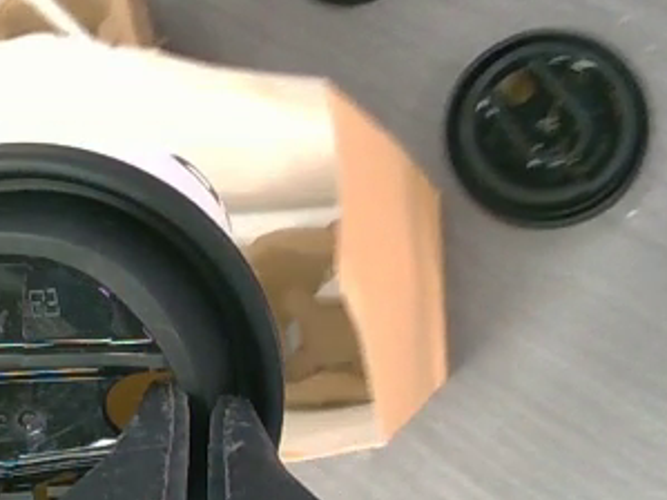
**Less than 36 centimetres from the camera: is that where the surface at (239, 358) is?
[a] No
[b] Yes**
b

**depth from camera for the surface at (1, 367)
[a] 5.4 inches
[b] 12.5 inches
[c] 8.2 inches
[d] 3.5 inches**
a

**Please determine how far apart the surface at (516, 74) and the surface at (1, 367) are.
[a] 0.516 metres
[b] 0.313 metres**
b

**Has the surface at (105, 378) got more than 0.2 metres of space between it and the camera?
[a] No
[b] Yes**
a

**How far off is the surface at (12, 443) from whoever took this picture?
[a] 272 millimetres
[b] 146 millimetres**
b

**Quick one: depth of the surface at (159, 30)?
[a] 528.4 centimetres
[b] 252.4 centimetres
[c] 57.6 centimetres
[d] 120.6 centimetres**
c

